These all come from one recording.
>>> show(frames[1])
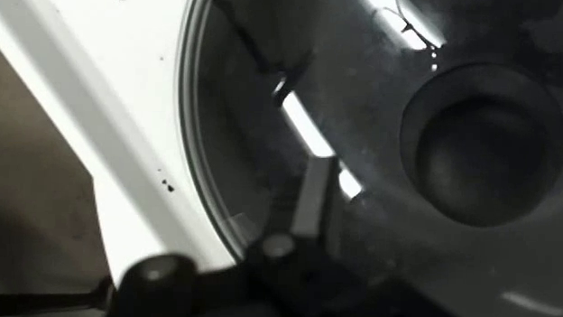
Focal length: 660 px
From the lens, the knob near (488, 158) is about 20.9 cm away.
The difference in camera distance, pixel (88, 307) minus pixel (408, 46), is 99.9 cm.
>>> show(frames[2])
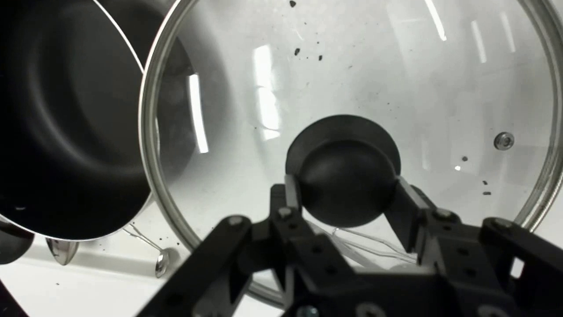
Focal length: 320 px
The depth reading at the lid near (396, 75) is 29.8 cm.
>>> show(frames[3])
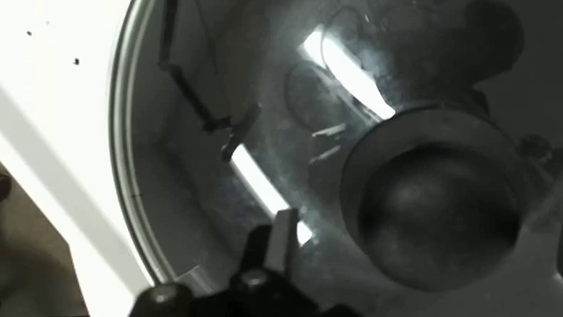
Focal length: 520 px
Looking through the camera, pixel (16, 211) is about 129.3 cm away.
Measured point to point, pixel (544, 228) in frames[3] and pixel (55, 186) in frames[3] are 29.2 cm apart.
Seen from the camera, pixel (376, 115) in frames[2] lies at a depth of 31.4 cm.
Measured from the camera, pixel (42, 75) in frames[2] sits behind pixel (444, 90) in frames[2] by 7.3 cm.
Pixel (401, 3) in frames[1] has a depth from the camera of 34.6 cm.
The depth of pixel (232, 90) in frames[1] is 34.1 cm.
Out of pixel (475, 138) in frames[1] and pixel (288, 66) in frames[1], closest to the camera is pixel (475, 138) in frames[1].
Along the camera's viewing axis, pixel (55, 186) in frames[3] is 34.1 cm out.
